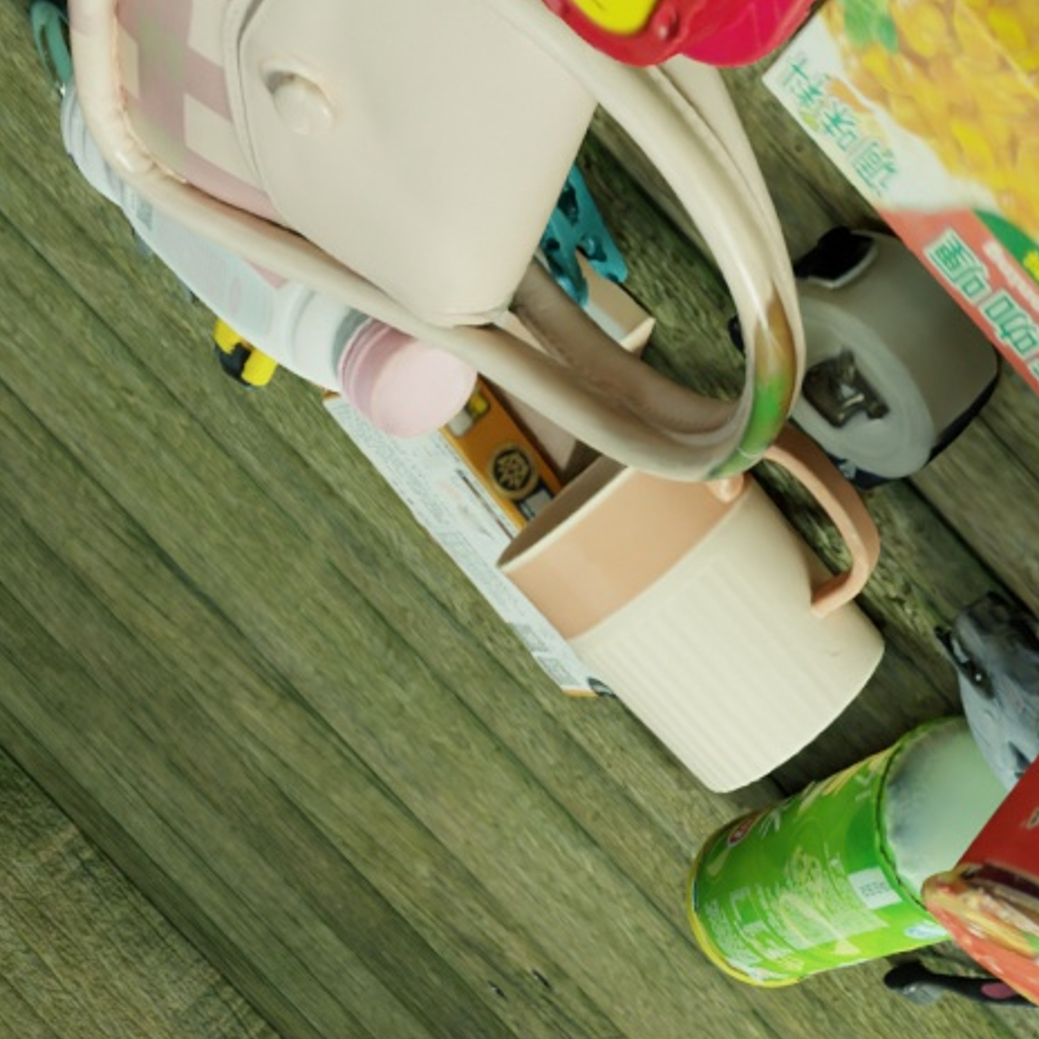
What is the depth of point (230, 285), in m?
0.654
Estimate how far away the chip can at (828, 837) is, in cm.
74.6
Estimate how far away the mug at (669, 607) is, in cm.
67.1
